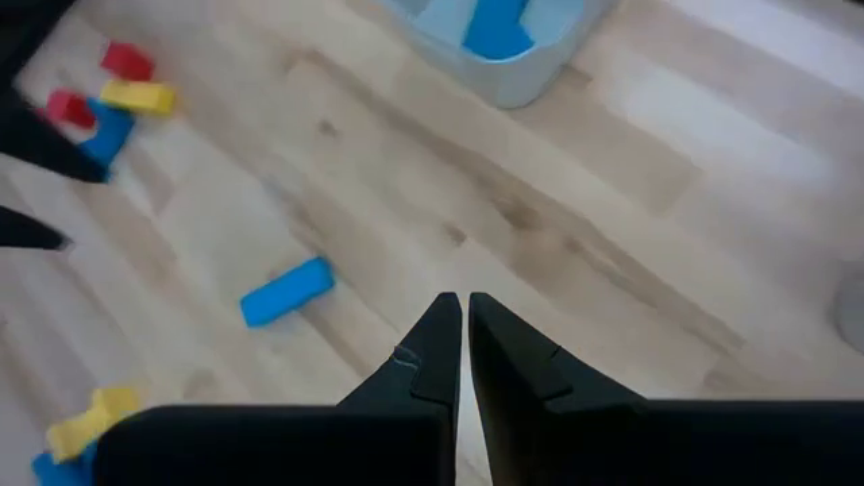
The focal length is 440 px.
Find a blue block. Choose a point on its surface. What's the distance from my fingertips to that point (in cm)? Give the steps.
Where the fingertips would meet: pixel (473, 316), depth ≈ 10.9 cm
Blue block: pixel (284, 296), depth ≈ 33.5 cm
Forward = object depth - fingertip depth = 33.5 - 10.9 = 22.6 cm
Right of the fingertips ≈ -12.3 cm
Down from the fingertips ≈ 2.3 cm
Straight-line distance = √(forward² + right² + down²) = √(22.6² + (-12.3)² + 2.3²) = 25.8 cm
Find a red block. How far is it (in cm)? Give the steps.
Location: (127, 61)
Edge pixels: (121, 78), (137, 47)
Span in the image = √((137 - 121)² + (78 - 47)²) = 35 px
Physical span ≈ 3.4 cm
Depth = focal length × physical span / span in the image = 440 × 3.4 / 35 = 42.7 cm
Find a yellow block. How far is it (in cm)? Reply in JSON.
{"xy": [137, 96], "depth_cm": 41.0}
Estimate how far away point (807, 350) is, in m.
0.254
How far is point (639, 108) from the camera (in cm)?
30.3
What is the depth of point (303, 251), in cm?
35.4
